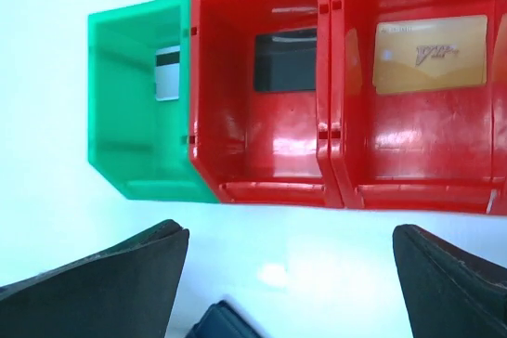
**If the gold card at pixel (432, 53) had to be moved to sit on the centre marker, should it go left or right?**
Left.

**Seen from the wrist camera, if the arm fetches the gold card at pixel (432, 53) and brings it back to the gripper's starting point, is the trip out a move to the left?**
No.

